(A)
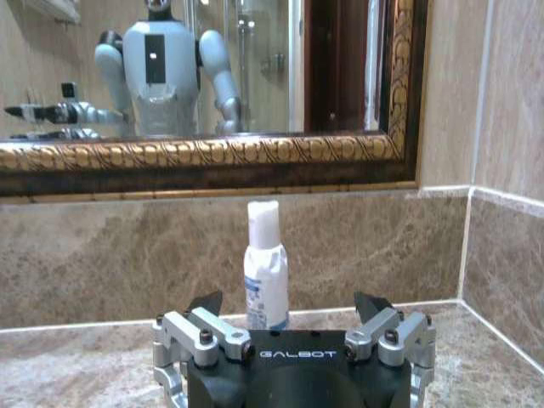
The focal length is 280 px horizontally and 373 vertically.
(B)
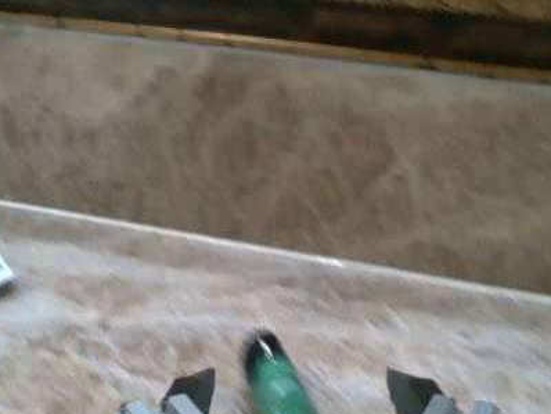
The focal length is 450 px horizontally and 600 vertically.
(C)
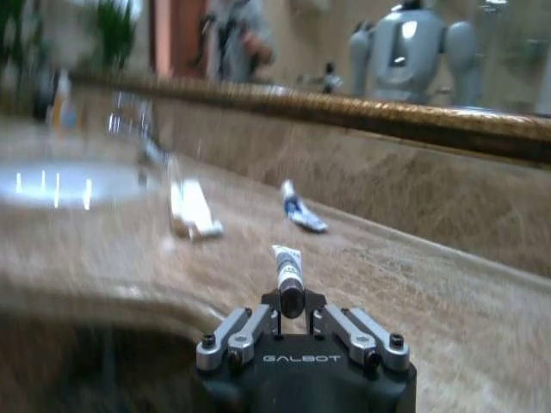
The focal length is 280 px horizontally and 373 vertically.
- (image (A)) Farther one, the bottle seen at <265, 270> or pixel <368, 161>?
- Pixel <368, 161>
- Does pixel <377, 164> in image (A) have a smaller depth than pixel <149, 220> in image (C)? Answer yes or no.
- Yes
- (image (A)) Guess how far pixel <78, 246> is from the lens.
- Approximately 346 millimetres
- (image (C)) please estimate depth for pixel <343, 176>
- Approximately 585 millimetres
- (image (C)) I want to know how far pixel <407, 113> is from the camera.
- Approximately 494 millimetres
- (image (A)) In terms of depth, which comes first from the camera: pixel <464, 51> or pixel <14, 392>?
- Pixel <14, 392>
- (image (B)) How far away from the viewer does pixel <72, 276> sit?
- Approximately 332 millimetres
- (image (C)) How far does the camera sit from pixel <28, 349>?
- Approximately 373 millimetres
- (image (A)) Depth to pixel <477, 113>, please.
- Approximately 371 millimetres
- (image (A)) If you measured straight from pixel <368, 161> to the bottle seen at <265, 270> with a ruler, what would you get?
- Approximately 194 millimetres
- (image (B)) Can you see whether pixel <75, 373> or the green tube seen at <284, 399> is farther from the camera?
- Pixel <75, 373>
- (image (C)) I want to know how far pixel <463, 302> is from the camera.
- Approximately 349 millimetres
